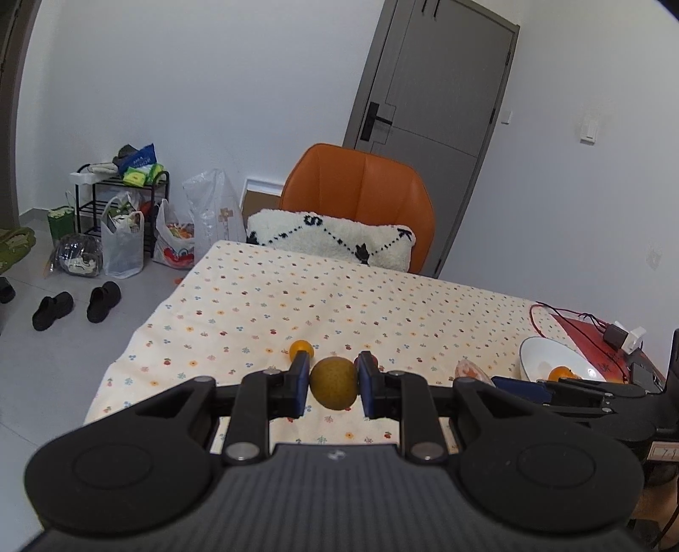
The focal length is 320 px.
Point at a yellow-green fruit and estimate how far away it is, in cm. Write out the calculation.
Location: (333, 380)
Edge pixels: (333, 356), (333, 409)
Size in pixels = 409 - 356 = 53 px
Real size ~ 2.3 cm
Depth = focal length * real size / size in pixels = 320 * 2.3 / 53 = 13.9 cm
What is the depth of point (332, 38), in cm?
137.6
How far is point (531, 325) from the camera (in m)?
0.529
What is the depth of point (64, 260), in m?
1.267
